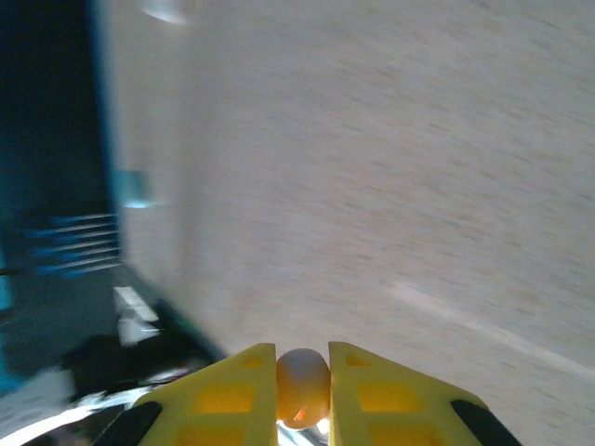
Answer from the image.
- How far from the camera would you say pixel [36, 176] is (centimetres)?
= 64.2
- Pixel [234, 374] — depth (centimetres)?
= 7.2
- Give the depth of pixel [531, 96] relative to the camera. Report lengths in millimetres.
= 167
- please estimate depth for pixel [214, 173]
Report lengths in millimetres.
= 397
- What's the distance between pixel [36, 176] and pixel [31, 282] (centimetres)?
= 20.1
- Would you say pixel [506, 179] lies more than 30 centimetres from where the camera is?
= No.
